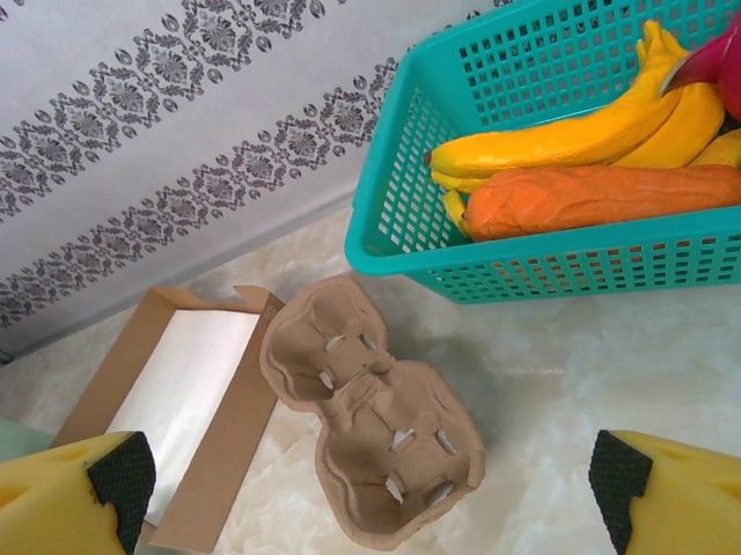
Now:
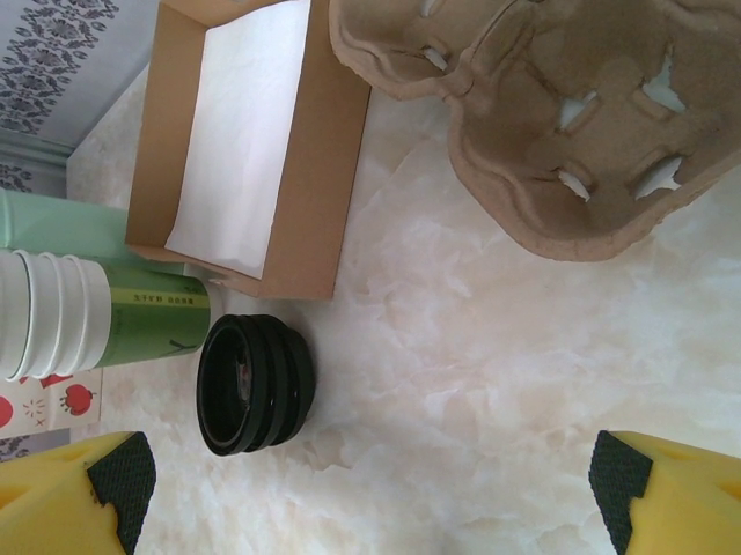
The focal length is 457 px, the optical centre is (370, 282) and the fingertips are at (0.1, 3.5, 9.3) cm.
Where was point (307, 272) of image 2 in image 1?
[197, 525]
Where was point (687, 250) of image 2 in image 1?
[454, 549]
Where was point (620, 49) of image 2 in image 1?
[425, 407]
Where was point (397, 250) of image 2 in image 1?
[273, 517]
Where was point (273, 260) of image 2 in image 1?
[173, 510]
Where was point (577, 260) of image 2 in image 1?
[374, 548]
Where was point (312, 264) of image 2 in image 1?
[203, 518]
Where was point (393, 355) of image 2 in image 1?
out of view
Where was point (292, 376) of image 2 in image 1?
out of view
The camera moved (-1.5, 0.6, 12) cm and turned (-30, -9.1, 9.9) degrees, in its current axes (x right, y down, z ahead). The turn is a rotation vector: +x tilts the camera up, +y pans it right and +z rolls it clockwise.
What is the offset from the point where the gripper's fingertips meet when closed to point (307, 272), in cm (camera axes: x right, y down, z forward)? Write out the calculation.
In image 1: (197, 525)
Lens distortion: small
Without the rotation = (197, 525) rotated by (30, 9.1, -9.9) degrees = (311, 279)
Parallax in y = 279 - 272 = 7 px, too small to triangulate
Depth by eye ~ 28.1 cm
Right of the camera = (x - centre x) * depth / focal length = (307 - 370) * 28.1 / 457 = -3.9 cm
Down from the camera = (y - centre y) * depth / focal length = (272 - 282) * 28.1 / 457 = -0.6 cm
Offset = (right, down, depth) - fingertips = (-3.9, -0.6, 28.1) - (0.1, 3.5, 9.3) = (-4.0, -4.1, 18.8) cm
Would the fingertips close on that exact spot? no
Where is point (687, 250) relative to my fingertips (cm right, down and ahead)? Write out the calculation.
In image 1: (454, 549)
Lens distortion: small
Without the rotation = (454, 549) rotated by (30, 9.1, -9.9) degrees = (538, 268)
Parallax in x = 538 - 687 = -149 px
Pixels from centre = 538 - 370 = 168 px
Depth = (focal length * move right - pixels from centre * move ahead) / parallax = (457 * (-1.5) - 168 * 12) / (-149) = (-685.5 - 2016) / (-149) = -2701.5 / (-149) = 18.1 cm
Right of the camera ~ 12.7 cm
Down from the camera ~ -1.3 cm
Offset = (right, down, depth) - fingertips = (12.7, -1.3, 18.1) - (0.1, 3.5, 9.3) = (12.6, -4.8, 8.8) cm
Would the fingertips close on that exact spot? no
